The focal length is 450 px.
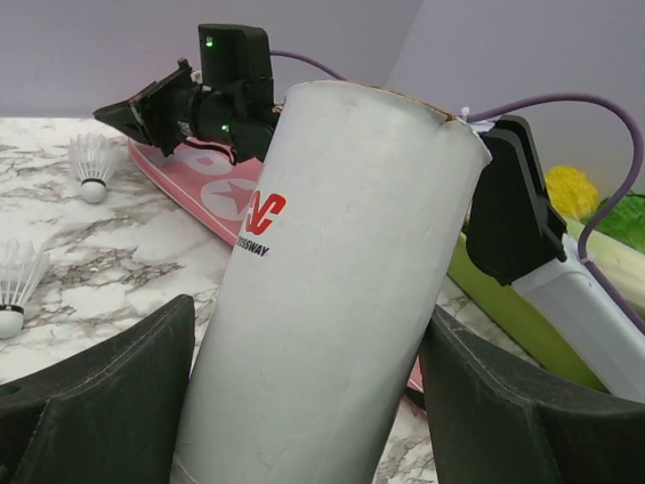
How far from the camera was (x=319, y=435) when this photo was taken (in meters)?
0.105

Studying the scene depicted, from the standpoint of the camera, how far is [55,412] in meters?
0.068

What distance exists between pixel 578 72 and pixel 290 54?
47.5 cm

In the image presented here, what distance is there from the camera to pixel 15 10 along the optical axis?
1.809 feet

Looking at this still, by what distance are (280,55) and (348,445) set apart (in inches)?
30.38

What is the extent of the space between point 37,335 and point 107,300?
69 millimetres

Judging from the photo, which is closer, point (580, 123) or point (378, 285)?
point (378, 285)

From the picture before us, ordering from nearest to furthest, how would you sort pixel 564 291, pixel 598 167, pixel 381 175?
pixel 381 175 < pixel 564 291 < pixel 598 167

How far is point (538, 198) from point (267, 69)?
0.971 feet

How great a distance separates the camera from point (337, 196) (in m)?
0.108

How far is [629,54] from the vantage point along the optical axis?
65.9cm

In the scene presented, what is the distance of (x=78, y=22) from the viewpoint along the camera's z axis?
0.596 m

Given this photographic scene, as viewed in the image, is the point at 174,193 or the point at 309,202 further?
the point at 174,193

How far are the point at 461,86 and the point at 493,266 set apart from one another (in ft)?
1.954

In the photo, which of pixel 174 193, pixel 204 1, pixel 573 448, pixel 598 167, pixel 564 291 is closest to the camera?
pixel 573 448

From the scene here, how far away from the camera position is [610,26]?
2.207 feet

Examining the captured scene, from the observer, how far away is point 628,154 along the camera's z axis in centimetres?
68.0

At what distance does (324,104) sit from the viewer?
4.43 inches

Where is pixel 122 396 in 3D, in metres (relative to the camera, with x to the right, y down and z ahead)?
(-0.041, 0.032, 0.091)

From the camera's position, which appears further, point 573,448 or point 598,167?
point 598,167

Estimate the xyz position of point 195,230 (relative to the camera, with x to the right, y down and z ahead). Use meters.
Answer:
(-0.160, -0.015, 0.565)

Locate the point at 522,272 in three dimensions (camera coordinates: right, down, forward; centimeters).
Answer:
(17.3, 2.6, 38.2)

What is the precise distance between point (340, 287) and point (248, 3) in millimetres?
727
